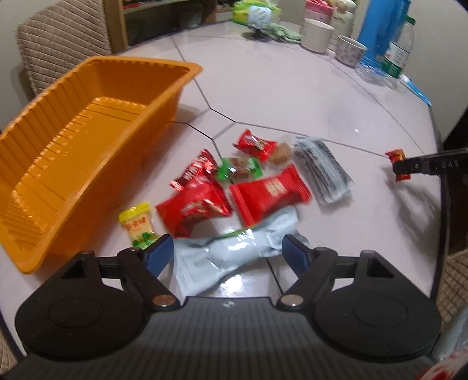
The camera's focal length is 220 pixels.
<question>Which image direction, left or right, takes a centred tool away from the orange tray located at (75,147)?</question>
<answer>right</answer>
<question>Sweeping your eyes across from the right edge, would the orange tray located at (75,147) be seen after or before the midpoint?</question>
<answer>after</answer>
